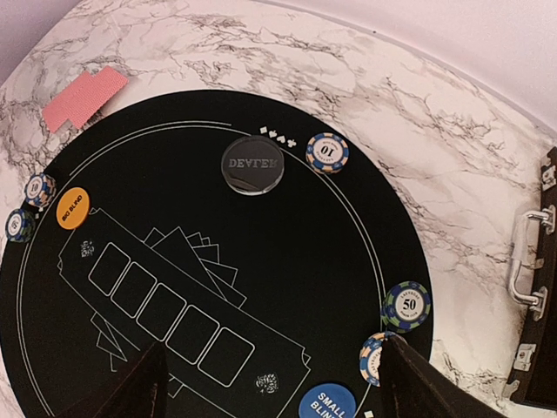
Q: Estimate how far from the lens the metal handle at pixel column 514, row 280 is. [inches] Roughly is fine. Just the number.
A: 9
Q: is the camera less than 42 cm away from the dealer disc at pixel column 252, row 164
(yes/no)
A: Yes
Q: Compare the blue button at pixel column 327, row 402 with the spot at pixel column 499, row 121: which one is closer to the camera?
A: blue button at pixel column 327, row 402
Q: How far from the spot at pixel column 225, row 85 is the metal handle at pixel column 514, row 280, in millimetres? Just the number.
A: 384
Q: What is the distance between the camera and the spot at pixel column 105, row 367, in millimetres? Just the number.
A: 230
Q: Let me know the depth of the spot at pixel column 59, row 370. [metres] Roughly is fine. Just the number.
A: 0.23
